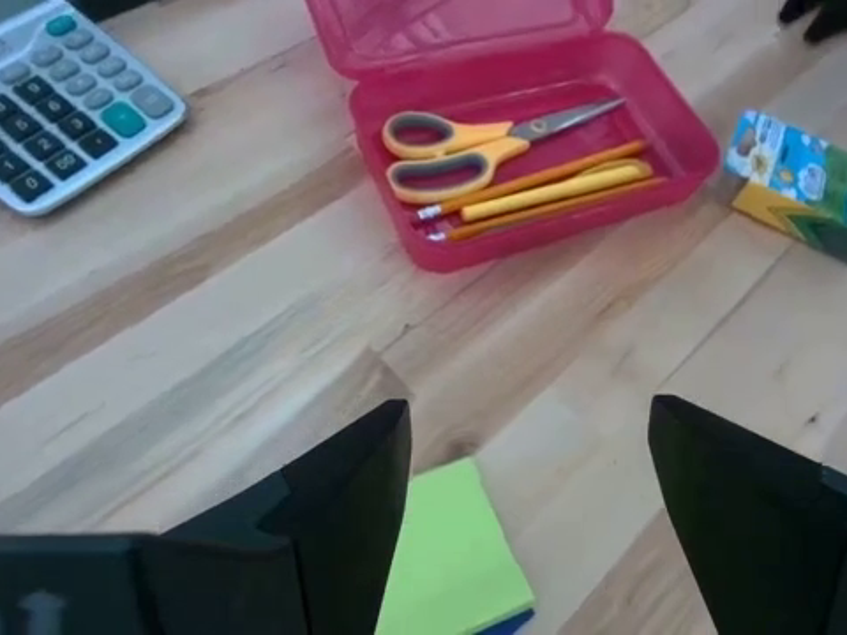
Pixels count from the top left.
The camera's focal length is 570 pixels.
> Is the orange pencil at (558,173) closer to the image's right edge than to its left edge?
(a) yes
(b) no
a
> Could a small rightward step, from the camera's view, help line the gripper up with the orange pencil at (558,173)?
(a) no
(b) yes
b
